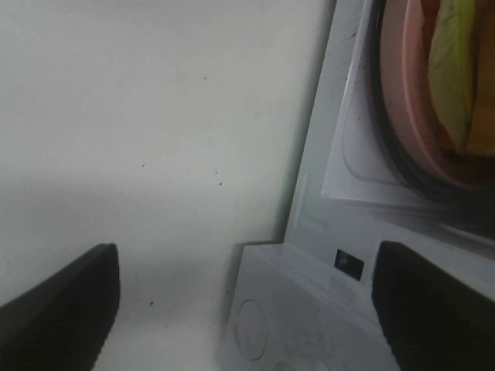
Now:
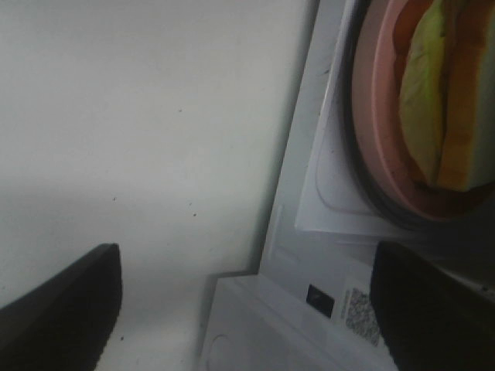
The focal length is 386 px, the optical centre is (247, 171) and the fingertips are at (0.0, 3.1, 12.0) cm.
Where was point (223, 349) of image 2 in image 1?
[251, 313]
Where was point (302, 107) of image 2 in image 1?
[327, 73]
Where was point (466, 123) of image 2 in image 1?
out of view
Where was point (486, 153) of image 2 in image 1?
out of view
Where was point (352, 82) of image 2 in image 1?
[380, 45]
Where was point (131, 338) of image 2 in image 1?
[159, 304]
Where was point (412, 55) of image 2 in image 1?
[442, 16]
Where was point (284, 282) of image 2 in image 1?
[311, 248]
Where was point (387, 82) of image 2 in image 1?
[416, 45]
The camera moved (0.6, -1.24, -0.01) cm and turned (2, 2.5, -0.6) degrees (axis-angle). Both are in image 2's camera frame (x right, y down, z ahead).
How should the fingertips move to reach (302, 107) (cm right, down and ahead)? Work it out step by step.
Same point in image 1: (327, 73)
Lens distortion: small
With the camera's turn undone = (327, 73) rotated by (-2, -2.5, 0.6) degrees = (310, 89)
Parallax in y = 89 − 107 = -18 px
Pixels from centre = 89 − 171 = -82 px
Depth = (focal length × move down − pixels from centre × move ahead) / parallax = (386 × (-1.24) − (-82) × (-0.01)) / (-18) = (-478.64 − 0.82) / (-18) = -479.46 / (-18) = 26.6 cm
Right of the camera = (x − centre x) × depth / focal length = (302 − 247) × 26.6 / 386 = 3.8 cm
Down from the camera = (y − centre y) × depth / focal length = (107 − 171) × 26.6 / 386 = -4.4 cm
Offset = (right, down, depth) − fingertips = (3.8, -4.4, 26.6) − (0.0, 3.1, 12.0) = (3.8, -7.5, 14.6) cm
If I closed now, would that point be between the fingertips? no
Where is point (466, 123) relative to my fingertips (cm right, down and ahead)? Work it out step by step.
Same point in image 1: out of view, so can't triangulate
Estimated depth ≈ 26.3 cm
Right of the camera = (x − centre x) × depth / focal length = (466 − 247) × 26.3 / 386 = 14.9 cm
Down from the camera = (y − centre y) × depth / focal length = (123 − 171) × 26.3 / 386 = -3.3 cm
Offset = (right, down, depth) − fingertips = (14.9, -3.3, 26.3) − (0.0, 3.1, 12.0) = (14.9, -6.4, 14.3) cm
If I closed now, would that point be between the fingertips? no
